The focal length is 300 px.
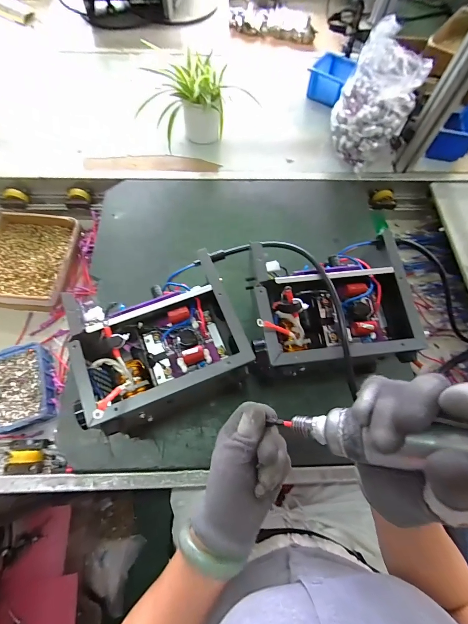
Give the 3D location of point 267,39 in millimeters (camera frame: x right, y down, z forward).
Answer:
(122, -1002, 1099)

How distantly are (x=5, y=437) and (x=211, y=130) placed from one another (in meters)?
0.764

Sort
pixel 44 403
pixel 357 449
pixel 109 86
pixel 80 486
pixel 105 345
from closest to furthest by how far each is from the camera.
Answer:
1. pixel 357 449
2. pixel 105 345
3. pixel 80 486
4. pixel 44 403
5. pixel 109 86

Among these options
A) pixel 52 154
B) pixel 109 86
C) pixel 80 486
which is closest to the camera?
pixel 80 486

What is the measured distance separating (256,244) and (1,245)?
23.85 inches

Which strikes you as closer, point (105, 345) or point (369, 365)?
point (105, 345)

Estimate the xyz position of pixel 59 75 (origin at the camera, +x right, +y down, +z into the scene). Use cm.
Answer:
(-49.0, -66.4, 84.1)

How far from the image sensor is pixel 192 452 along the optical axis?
463 mm

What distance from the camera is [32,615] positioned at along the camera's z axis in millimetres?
680

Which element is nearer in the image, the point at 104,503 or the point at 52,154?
the point at 52,154

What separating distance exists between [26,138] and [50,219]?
0.783 ft

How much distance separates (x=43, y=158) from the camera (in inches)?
28.33

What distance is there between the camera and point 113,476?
1.490 feet

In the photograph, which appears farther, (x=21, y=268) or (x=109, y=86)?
(x=109, y=86)

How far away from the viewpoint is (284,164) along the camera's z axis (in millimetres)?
730

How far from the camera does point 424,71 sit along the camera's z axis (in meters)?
0.579

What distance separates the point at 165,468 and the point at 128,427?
84 mm

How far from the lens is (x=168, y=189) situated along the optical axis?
2.206ft

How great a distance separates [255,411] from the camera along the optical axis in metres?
0.300

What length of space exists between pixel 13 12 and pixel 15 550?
68.48 inches

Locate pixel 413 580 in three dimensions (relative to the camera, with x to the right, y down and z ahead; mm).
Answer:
(176, 263, 294)

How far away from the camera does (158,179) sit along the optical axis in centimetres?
68.6

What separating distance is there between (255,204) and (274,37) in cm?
88.6
